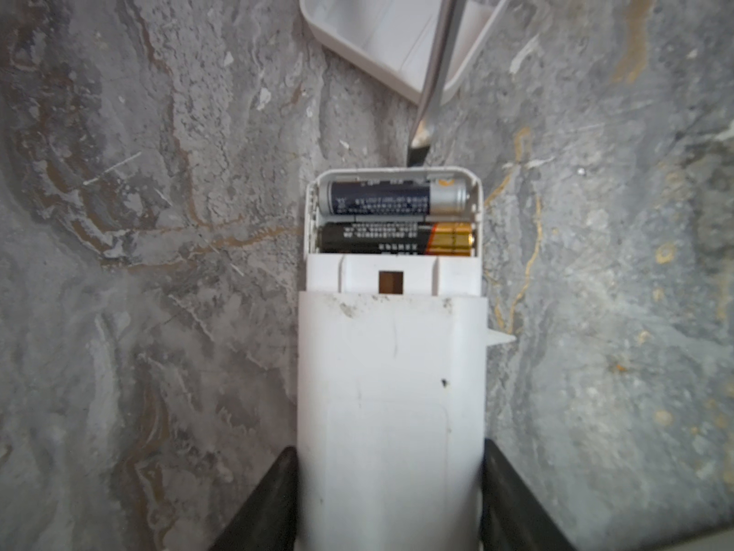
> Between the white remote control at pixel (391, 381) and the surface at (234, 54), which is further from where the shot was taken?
the surface at (234, 54)
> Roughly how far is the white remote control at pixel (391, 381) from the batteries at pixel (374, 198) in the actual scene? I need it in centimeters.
about 4.8 cm
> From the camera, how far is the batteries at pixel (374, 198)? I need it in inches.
about 3.6 in
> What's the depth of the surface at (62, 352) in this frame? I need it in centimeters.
about 12.4 cm
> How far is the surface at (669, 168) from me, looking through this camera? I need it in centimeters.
about 8.7 cm
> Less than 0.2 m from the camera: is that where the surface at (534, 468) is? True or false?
true
